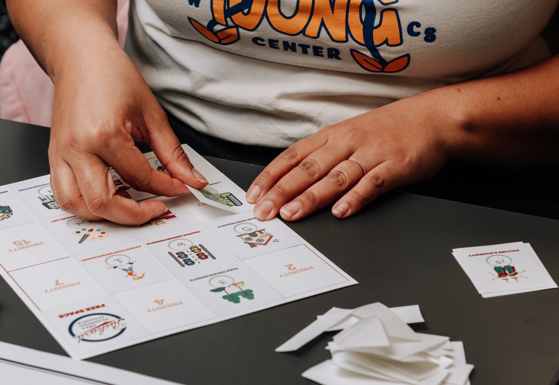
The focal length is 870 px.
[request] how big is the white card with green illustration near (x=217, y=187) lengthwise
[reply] Estimated 6 cm.
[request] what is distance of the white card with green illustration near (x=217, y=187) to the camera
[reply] Around 59 cm.
